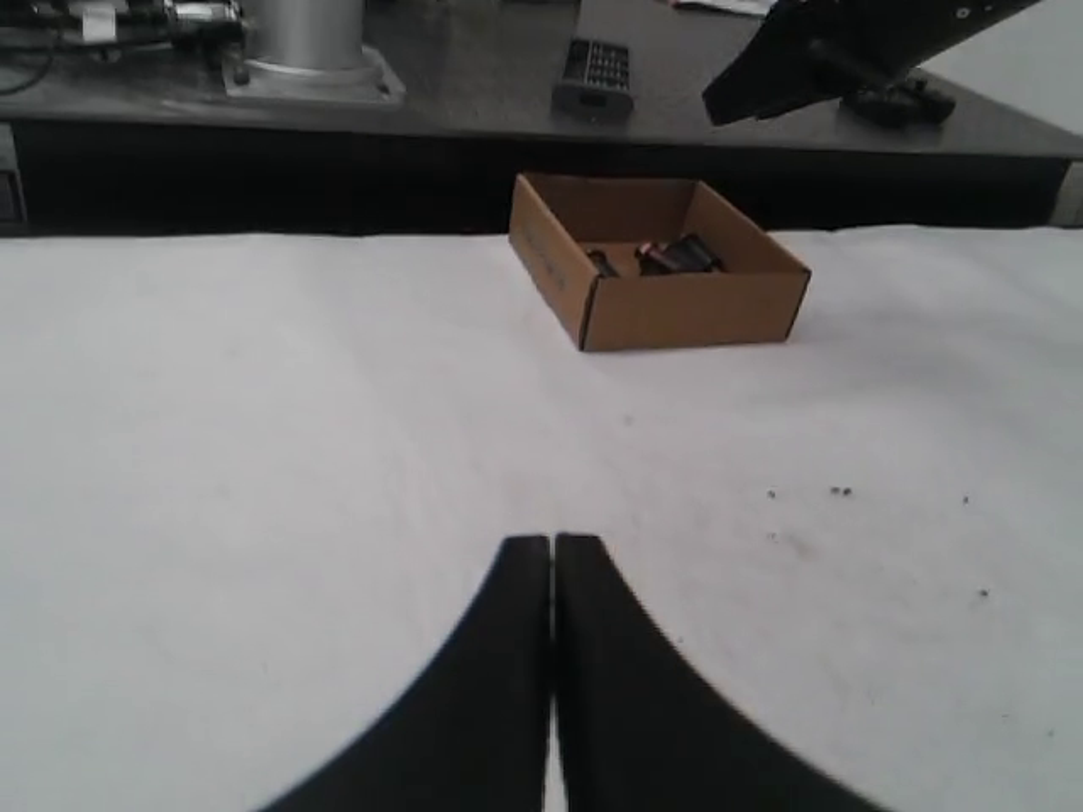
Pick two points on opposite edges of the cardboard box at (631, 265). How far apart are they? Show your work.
Physical span: about 18.4 cm
Endpoints: (524, 261), (809, 272)
Span in the image = sqrt((809 - 524)^2 + (272 - 261)^2) = 285 px
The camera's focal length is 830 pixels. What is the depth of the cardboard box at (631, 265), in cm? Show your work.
Distance from the camera = focal length * physical span / span in the image = 830 * 18.4 / 285 = 53.6 cm
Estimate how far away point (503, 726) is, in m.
0.072
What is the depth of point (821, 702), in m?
0.311
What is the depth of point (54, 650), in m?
0.284
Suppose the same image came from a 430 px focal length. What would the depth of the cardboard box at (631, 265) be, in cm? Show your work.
Distance from the camera = focal length * physical span / span in the image = 430 * 18.4 / 285 = 27.8 cm
